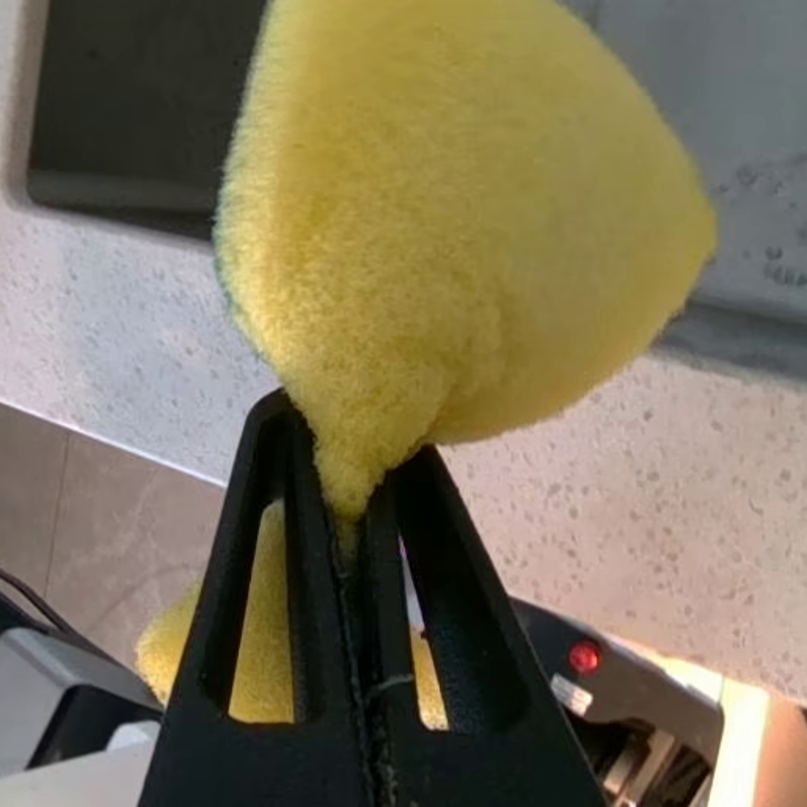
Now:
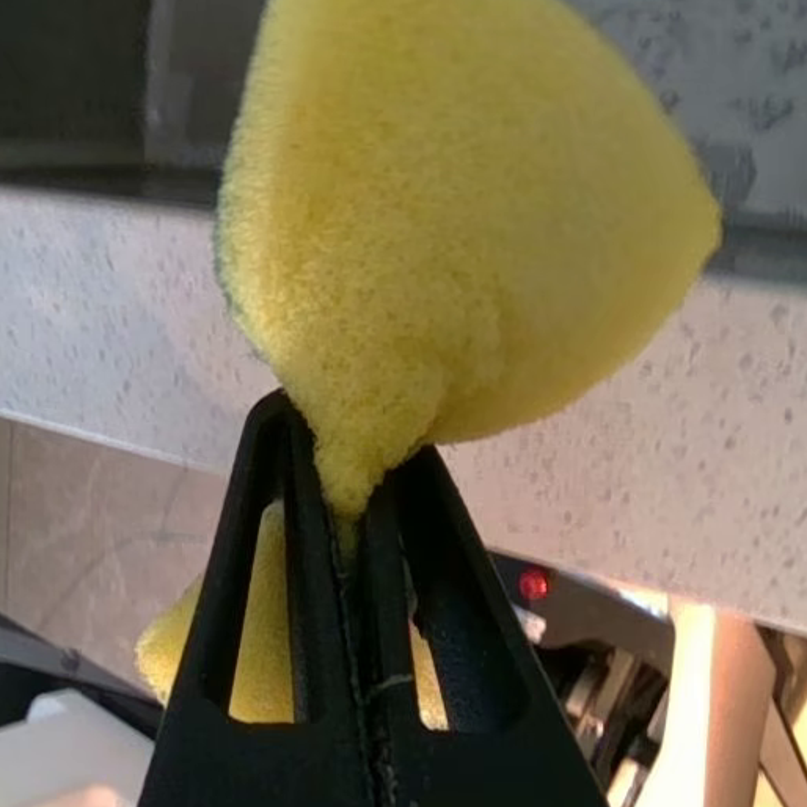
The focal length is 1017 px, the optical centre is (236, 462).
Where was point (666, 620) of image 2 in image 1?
[716, 707]
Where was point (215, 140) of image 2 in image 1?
hidden
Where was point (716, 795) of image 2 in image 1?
out of view
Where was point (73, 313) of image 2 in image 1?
[204, 358]
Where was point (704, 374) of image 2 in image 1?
out of view
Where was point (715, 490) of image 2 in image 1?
out of view
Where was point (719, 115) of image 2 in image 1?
out of view
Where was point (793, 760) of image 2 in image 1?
out of view
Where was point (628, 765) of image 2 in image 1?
out of view
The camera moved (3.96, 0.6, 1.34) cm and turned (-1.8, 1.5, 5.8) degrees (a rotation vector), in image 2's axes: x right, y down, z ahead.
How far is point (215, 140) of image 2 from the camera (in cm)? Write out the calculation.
Match in image 1: hidden, so can't triangulate
Depth by eye ≈ 62.9 cm
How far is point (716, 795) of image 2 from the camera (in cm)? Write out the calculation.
Match in image 1: out of view, so can't triangulate
Depth by eye ≈ 93.2 cm
